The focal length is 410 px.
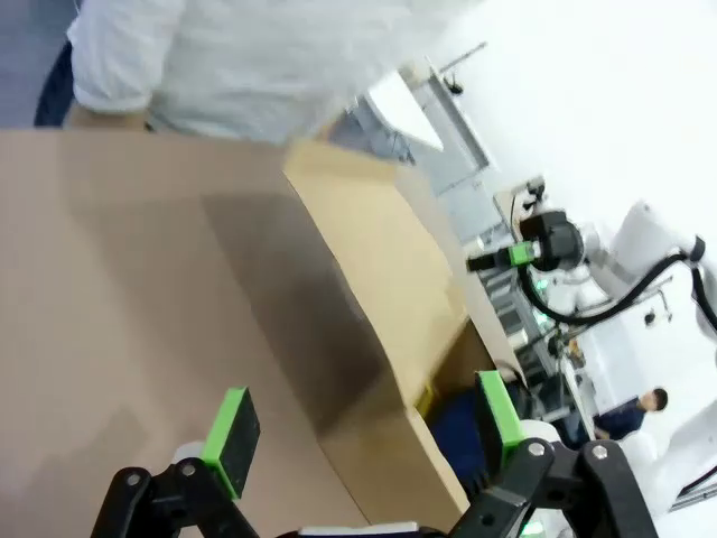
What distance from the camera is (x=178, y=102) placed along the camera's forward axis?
0.346m

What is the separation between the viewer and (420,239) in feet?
1.461

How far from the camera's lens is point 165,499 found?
8.7cm

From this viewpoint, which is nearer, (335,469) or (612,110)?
(335,469)

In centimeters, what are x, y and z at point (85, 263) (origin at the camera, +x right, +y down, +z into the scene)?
(-16.5, -0.7, 20.7)

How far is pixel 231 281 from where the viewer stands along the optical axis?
0.305 meters

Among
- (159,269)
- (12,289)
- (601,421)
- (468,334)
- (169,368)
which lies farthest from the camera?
(601,421)

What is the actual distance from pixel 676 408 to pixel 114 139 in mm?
4628

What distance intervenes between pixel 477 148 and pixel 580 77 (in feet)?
4.993

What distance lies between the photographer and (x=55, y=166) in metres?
0.208

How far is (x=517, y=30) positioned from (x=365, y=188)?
4166mm

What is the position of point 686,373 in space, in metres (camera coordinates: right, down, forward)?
(3.538, 1.069, 3.269)

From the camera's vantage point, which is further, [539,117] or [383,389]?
[539,117]

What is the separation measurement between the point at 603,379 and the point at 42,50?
133.01 inches

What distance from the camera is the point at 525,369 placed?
2.522 metres

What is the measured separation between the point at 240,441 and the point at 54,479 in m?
0.119

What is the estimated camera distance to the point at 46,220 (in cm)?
19.2

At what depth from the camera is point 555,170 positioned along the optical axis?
11.862 ft

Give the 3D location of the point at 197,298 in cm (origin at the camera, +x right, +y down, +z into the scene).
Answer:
(-11.4, 1.7, 27.1)

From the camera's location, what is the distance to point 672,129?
9.623 ft

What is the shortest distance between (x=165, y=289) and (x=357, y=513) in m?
0.230

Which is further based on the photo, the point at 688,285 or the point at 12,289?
the point at 688,285

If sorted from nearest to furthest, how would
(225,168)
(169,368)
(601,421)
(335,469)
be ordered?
1. (169,368)
2. (335,469)
3. (225,168)
4. (601,421)
